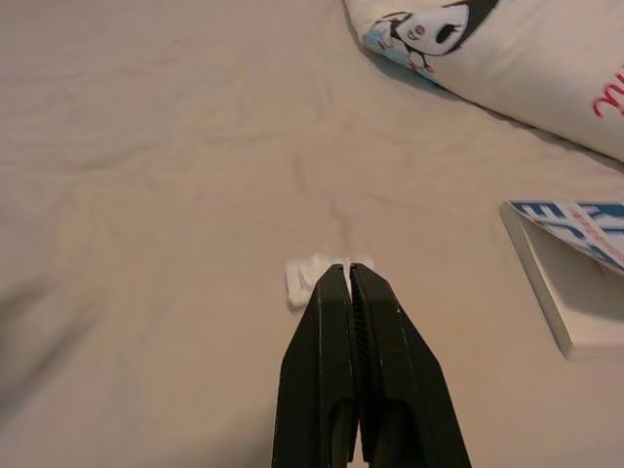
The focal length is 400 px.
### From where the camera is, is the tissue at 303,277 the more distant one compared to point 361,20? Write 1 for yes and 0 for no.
0

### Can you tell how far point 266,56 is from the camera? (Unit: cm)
Close to 53.3 centimetres.

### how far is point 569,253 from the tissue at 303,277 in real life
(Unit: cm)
About 20.6 centimetres.

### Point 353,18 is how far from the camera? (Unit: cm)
About 56.1 centimetres.

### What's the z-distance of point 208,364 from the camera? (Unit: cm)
That's 25.7 centimetres.

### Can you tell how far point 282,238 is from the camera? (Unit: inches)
Looks like 12.9 inches.

